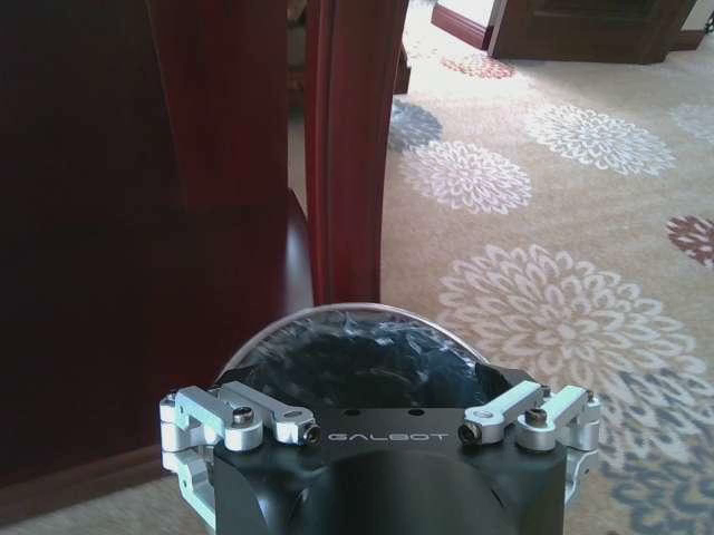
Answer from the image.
- Which is nearest the camera out of the trash bin at (336, 315) and the flowered carpet at (558, 290)?
= trash bin
- As seen in the photo, which lies farther from the camera: the dark red-brown wooden leg at (347, 156) or the spot at pixel (592, 208)?
= spot at pixel (592, 208)
- Estimate the distance from the camera to the spot at pixel (61, 444). In inches, please. A rough figure will do. Leave out the unit.
= 18
- what depth is the spot at pixel (672, 97) at
In inches, please. A rough figure will do. Leave out the unit.
= 63
- Roughly how far is the flowered carpet at (558, 290) from the dark red-brown wooden leg at (347, 156) in the actual scene? In inches, please. A rough figure will do. Leave out the unit.
= 22
